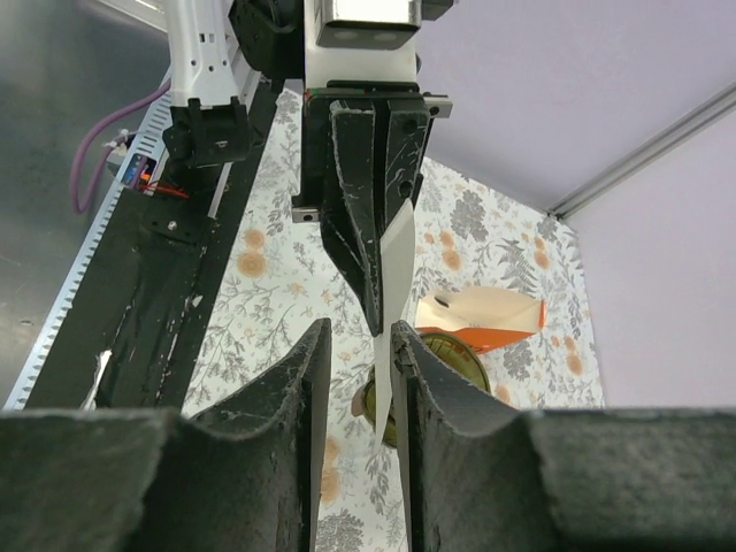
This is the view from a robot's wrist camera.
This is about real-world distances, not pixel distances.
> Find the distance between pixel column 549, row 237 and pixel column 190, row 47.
77.2 centimetres
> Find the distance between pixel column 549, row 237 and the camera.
95.7 centimetres
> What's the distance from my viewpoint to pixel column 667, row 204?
82.7 centimetres
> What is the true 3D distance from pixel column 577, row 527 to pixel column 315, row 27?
22.6 centimetres
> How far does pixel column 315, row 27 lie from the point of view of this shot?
20.8 centimetres
